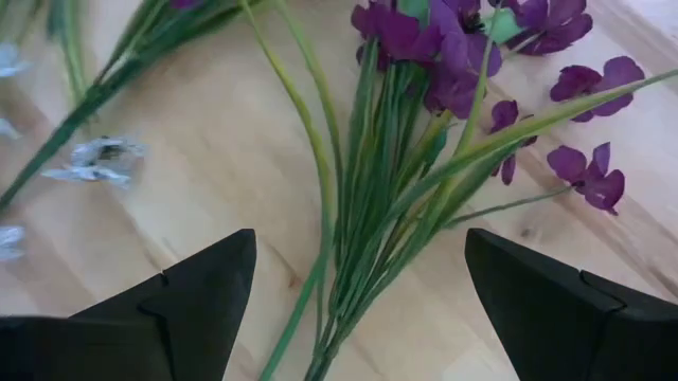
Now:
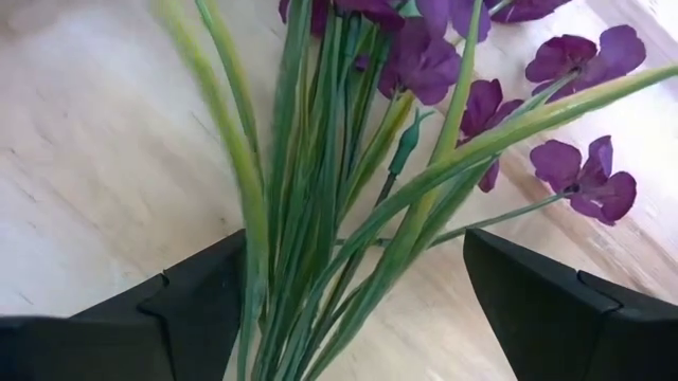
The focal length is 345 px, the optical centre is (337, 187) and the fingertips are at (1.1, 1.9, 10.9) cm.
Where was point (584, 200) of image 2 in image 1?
[590, 193]
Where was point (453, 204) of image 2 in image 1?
[471, 190]
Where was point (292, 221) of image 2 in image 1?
[360, 196]
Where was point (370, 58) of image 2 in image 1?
[417, 88]
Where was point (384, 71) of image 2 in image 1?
[426, 96]
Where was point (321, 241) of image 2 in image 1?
[378, 212]
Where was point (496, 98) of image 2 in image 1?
[514, 114]
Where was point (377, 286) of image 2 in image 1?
[407, 254]
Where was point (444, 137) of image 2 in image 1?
[464, 139]
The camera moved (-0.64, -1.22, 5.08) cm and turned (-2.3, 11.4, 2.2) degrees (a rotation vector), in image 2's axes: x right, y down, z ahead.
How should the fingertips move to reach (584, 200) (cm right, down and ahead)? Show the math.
Match in image 1: (590, 193)
Lens distortion: small
Corrected for the turn = (590, 193) rotated by (2.3, -11.4, -2.2) degrees = (497, 172)
Disparity in x = 497 - 584 = -87 px
Pixels from centre = 497 - 337 = 160 px
Depth = (focal length * move right - pixels from centre * move ahead) / disparity = (345 * (-0.64) - 160 * 5.08) / (-87) = (-220.8 - 812.8) / (-87) = -1033.6 / (-87) = 11.9 cm
Right of the camera: about 8.7 cm
Down from the camera: about 0.5 cm
Offset = (right, down, depth) - fingertips = (8.7, 0.5, 11.9) - (1.1, 1.9, 10.9) = (7.6, -1.4, 1.0) cm
Between the fingers? no
